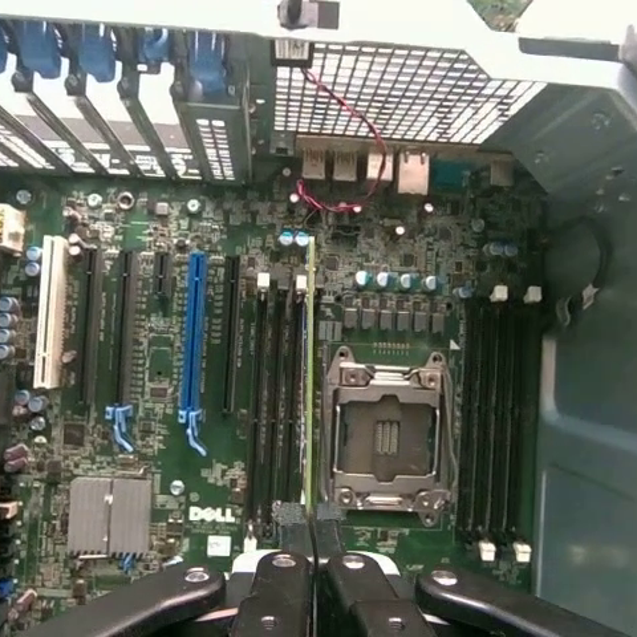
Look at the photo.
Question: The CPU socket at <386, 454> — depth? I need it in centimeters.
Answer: Maybe 30.6 centimeters.

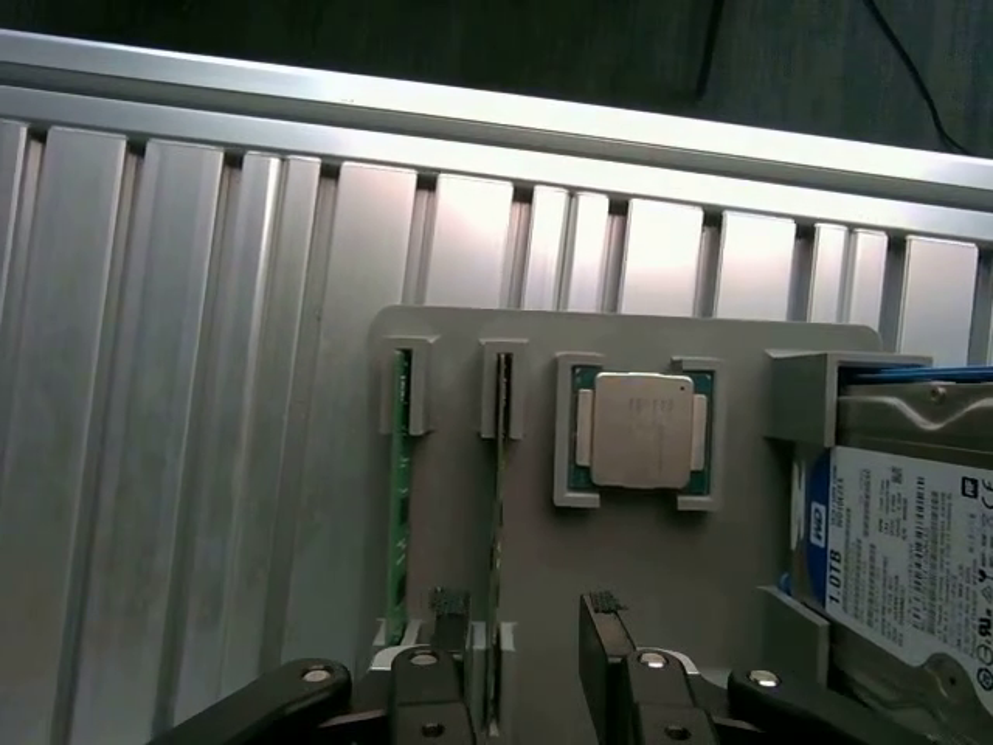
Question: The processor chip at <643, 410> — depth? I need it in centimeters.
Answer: Maybe 22.9 centimeters.

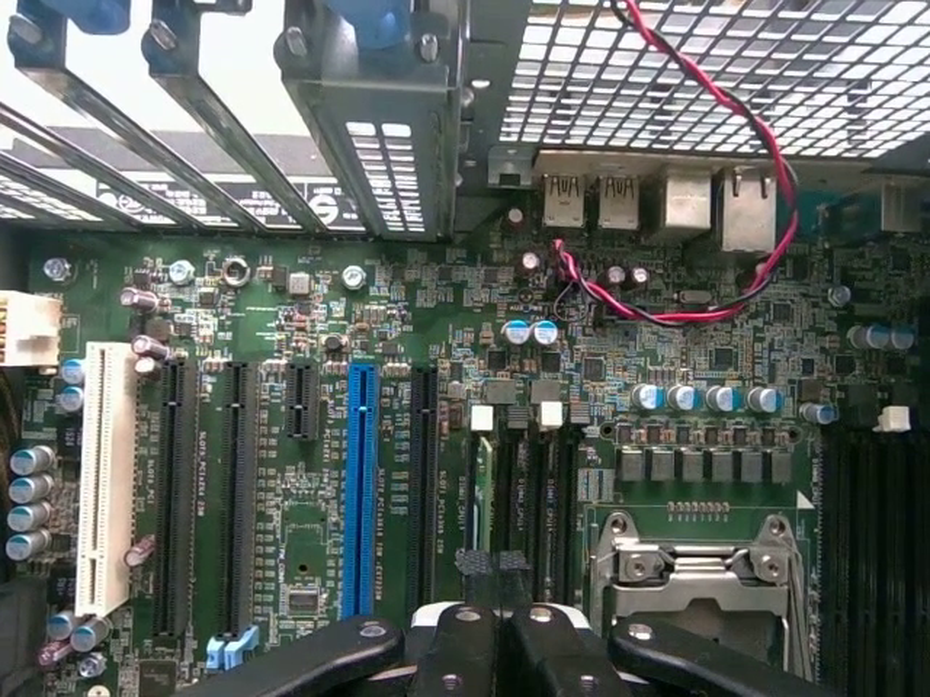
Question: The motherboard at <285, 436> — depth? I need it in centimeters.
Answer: Maybe 19.4 centimeters.

